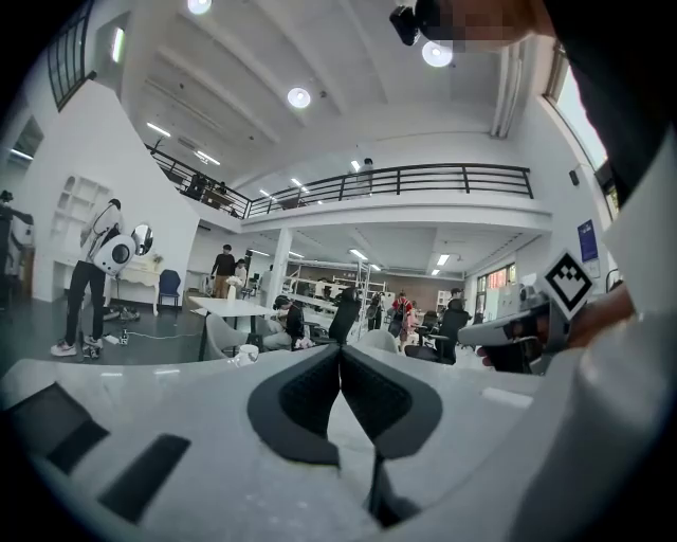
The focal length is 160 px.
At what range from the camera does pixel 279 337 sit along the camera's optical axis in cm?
209.9

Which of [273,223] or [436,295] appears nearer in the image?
[273,223]

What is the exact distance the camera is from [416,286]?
6.364 metres

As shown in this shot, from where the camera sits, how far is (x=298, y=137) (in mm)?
4832

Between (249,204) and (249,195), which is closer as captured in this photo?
(249,204)

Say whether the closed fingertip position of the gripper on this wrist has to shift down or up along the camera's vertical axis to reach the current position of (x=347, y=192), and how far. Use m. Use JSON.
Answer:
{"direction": "up", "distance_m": 1.861}

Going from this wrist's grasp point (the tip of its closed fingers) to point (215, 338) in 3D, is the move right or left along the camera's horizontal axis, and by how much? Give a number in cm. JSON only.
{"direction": "left", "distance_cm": 78.2}

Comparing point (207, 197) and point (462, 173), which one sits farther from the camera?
point (207, 197)

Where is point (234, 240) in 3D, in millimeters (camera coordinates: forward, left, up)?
(5678, 4191, 992)

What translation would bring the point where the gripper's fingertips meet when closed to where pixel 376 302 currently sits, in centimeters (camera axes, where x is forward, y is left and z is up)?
(511.1, -123.1, -118.1)

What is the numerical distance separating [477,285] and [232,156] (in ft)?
39.535

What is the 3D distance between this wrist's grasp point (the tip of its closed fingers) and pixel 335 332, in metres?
1.758

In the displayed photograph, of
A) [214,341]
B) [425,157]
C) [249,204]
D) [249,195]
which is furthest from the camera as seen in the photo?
[249,195]

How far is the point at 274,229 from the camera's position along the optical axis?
4304 millimetres

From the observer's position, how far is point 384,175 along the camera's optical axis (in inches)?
130.04

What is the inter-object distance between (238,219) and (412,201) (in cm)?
545.5

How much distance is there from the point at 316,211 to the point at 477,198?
3171 mm

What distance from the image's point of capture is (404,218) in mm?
2663

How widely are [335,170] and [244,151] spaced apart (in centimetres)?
425.7

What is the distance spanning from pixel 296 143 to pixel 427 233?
5.406 metres

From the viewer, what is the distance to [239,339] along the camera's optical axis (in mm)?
1088

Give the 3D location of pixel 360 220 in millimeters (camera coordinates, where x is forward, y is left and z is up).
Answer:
(3066, -413, 888)

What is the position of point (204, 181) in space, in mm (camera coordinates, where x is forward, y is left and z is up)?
(3991, 4460, 2793)

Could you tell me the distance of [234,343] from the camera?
103.3 centimetres

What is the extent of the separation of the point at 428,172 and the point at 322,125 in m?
4.037

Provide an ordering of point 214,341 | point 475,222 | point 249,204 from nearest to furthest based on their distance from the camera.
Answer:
1. point 214,341
2. point 475,222
3. point 249,204

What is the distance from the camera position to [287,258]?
401.3 cm
